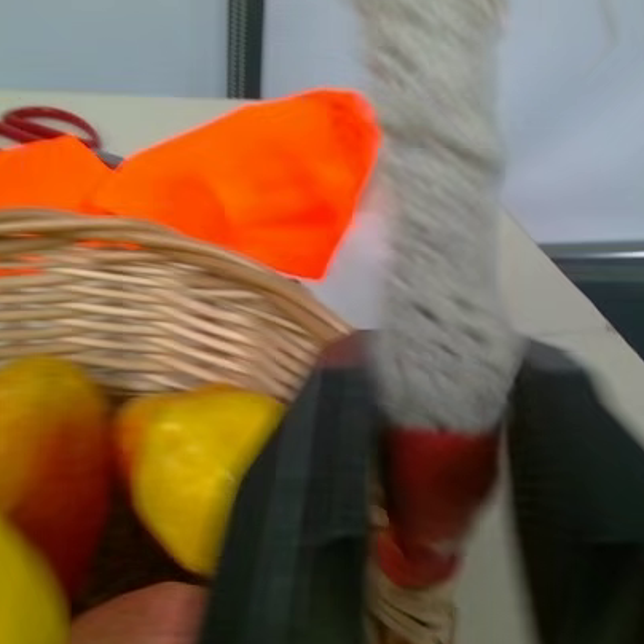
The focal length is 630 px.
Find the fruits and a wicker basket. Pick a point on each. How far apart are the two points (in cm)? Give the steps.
Fruits: at (195, 461), depth: about 16.9 cm
Wicker basket: at (77, 303), depth: about 21.0 cm
Difference across the image: about 6.8 cm
Depth difference = 21.0 - 16.9 = 4.1 cm
Straight-line distance = sqrt(difference across the image^2 + depth difference^2) = sqrt(6.8^2 + 4.1^2) = 7.9 cm
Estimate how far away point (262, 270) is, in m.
0.210
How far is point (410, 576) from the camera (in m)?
0.103
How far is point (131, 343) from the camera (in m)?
0.213
